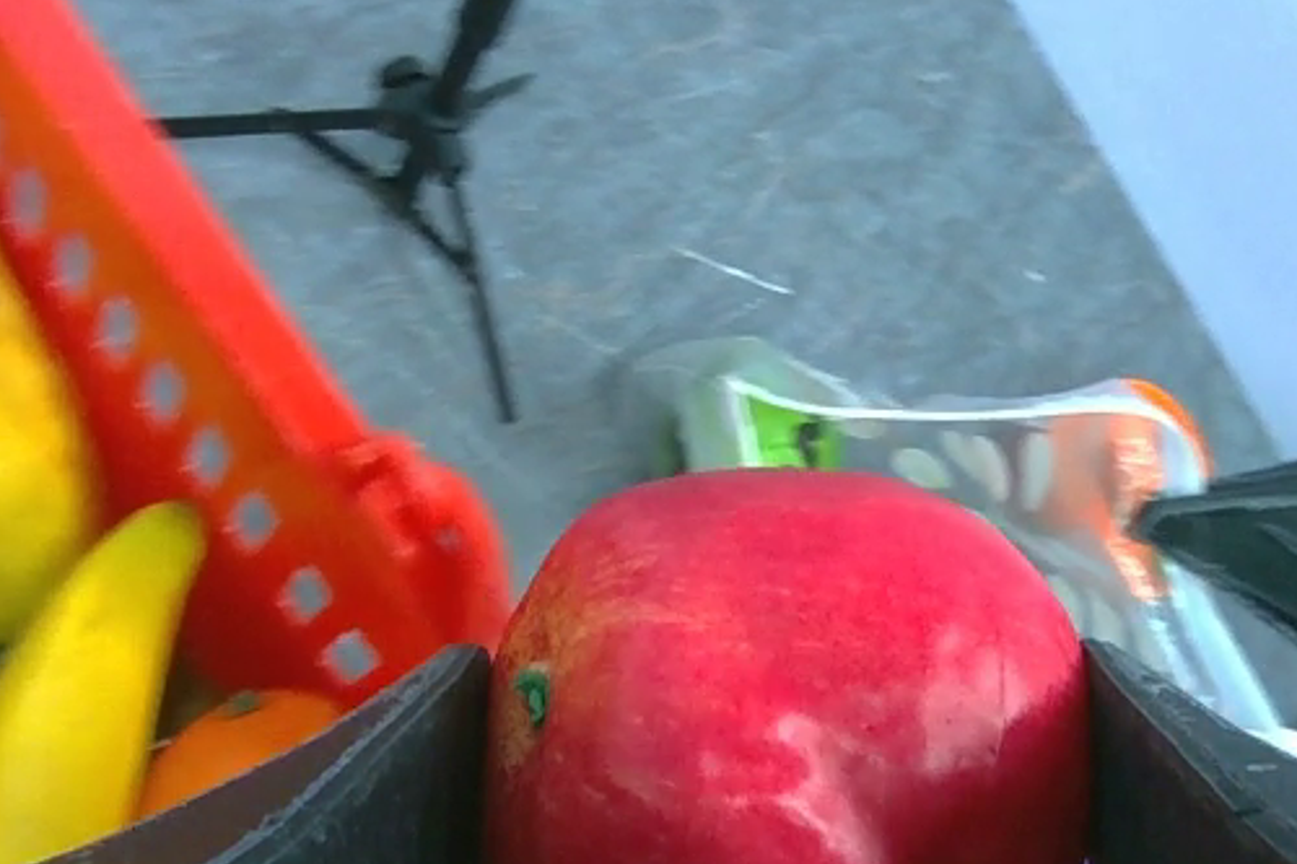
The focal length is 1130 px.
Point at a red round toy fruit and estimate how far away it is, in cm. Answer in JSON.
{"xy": [789, 725], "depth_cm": 10.6}
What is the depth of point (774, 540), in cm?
12.1
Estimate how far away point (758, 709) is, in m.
0.11
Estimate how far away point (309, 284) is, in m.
0.46
